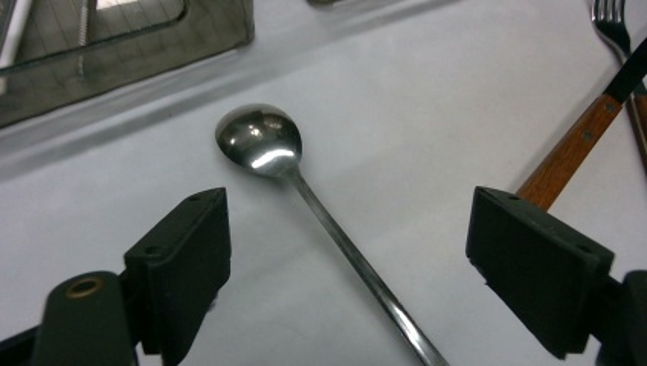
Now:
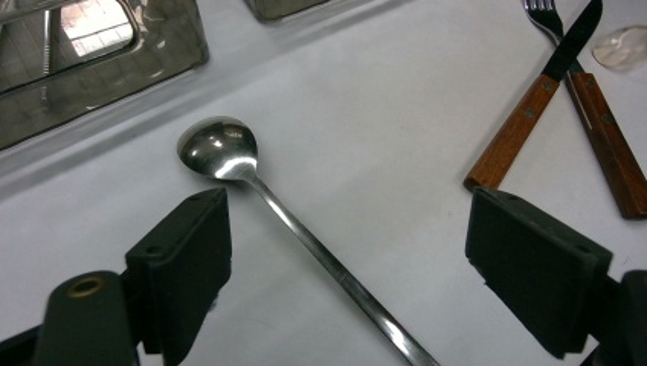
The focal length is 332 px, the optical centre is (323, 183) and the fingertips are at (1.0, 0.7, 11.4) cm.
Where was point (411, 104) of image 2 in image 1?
[461, 112]
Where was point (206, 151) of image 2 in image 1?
[245, 140]
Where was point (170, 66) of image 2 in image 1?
[212, 43]
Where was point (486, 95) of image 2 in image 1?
[541, 110]
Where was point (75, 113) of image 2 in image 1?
[111, 85]
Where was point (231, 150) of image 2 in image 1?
[270, 141]
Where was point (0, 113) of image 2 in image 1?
[35, 79]
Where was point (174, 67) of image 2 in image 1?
[217, 45]
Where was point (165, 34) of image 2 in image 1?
[211, 10]
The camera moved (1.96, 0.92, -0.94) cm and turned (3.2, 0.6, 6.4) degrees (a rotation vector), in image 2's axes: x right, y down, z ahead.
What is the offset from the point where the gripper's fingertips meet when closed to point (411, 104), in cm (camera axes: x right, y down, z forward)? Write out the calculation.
Match in image 1: (461, 112)
Lens distortion: small
With the camera's turn undone = (461, 112) rotated by (-3.2, -0.6, -6.4) degrees = (448, 117)
Parallax in x = 448 - 411 = 37 px
Pixels from centre = 448 - 323 = 125 px
Depth = (focal length * move right - pixels from centre * move ahead) / parallax = (332 * 1.96 - 125 * (-0.94)) / 37 = (650.72 - (-117.5)) / 37 = 768.22 / 37 = 20.8 cm
Right of the camera = (x - centre x) * depth / focal length = (411 - 323) * 20.8 / 332 = 5.5 cm
Down from the camera = (y - centre y) * depth / focal length = (104 - 183) * 20.8 / 332 = -4.9 cm
Offset = (right, down, depth) - fingertips = (5.5, -4.9, 20.8) - (1.0, 0.7, 11.4) = (4.5, -5.6, 9.4) cm
If I closed now, would that point be between the fingertips? no
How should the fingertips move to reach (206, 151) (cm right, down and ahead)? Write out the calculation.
Match in image 1: (245, 140)
Lens distortion: small
With the camera's turn undone = (245, 140) rotated by (-3.2, -0.6, -6.4) degrees = (238, 168)
Parallax in x = 238 - 206 = 32 px
Pixels from centre = 238 - 323 = -85 px
Depth = (focal length * move right - pixels from centre * move ahead) / parallax = (332 * 1.96 - (-85) * (-0.94)) / 32 = (650.72 - 79.9) / 32 = 570.82 / 32 = 17.8 cm
Right of the camera = (x - centre x) * depth / focal length = (206 - 323) * 17.8 / 332 = -6.3 cm
Down from the camera = (y - centre y) * depth / focal length = (151 - 183) * 17.8 / 332 = -1.7 cm
Offset = (right, down, depth) - fingertips = (-6.3, -1.7, 17.8) - (1.0, 0.7, 11.4) = (-7.3, -2.4, 6.4) cm
If I closed now, would that point be between the fingertips? no
